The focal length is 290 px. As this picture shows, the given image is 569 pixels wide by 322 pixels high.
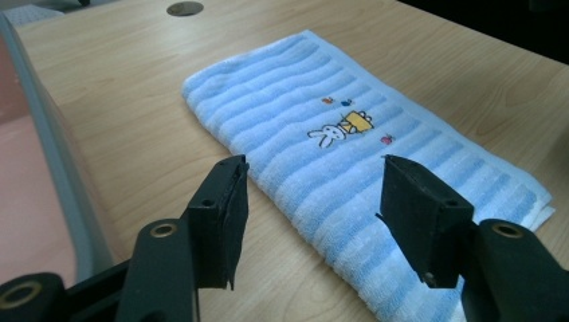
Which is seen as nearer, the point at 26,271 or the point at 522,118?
the point at 26,271

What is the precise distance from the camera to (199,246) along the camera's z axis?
7.3cm

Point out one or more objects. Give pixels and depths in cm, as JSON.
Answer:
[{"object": "folded blue striped towel", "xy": [349, 167], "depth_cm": 20.0}]

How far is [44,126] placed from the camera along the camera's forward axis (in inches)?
4.66

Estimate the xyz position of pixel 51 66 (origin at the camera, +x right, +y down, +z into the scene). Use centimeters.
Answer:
(-24.6, -10.0, 30.4)

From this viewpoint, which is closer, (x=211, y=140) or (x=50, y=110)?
(x=50, y=110)

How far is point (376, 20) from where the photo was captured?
1.229 ft

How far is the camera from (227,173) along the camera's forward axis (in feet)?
0.291

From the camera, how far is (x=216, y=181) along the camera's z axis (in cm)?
8.4

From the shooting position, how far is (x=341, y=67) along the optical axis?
276 millimetres

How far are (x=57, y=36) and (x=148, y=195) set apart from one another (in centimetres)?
28.3

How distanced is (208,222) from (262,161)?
0.426ft

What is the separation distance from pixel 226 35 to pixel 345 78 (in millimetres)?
166

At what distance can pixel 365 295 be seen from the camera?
15.1 centimetres

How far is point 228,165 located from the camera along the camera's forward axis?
0.094 metres

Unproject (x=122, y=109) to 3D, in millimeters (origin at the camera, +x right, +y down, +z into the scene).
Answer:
(-146, -47, 261)

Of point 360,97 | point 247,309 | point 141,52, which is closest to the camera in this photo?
point 247,309

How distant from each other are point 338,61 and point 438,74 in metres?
0.107
